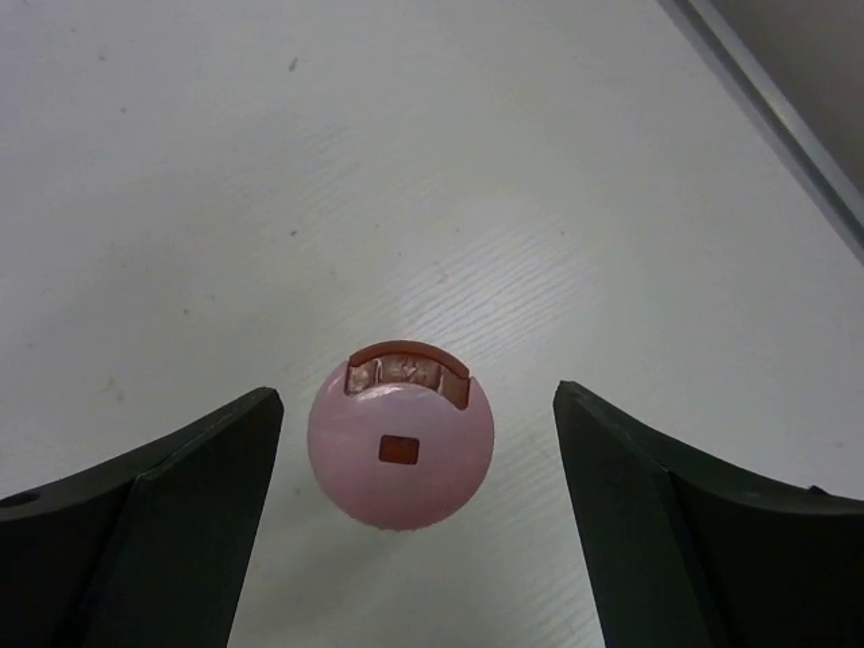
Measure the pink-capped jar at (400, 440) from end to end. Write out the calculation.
True span ≈ 4.6 cm
Endpoints: (400, 340), (400, 529)
Span in the image = 529 - 340 = 189 px
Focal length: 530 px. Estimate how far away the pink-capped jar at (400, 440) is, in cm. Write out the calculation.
Depth = focal length * true span / span in the image = 530 * 4.6 / 189 = 12.9 cm
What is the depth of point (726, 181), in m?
0.266
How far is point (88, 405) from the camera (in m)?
0.232
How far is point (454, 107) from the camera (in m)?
0.268
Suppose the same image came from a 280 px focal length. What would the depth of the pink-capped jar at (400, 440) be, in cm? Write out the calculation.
Depth = focal length * true span / span in the image = 280 * 4.6 / 189 = 6.8 cm
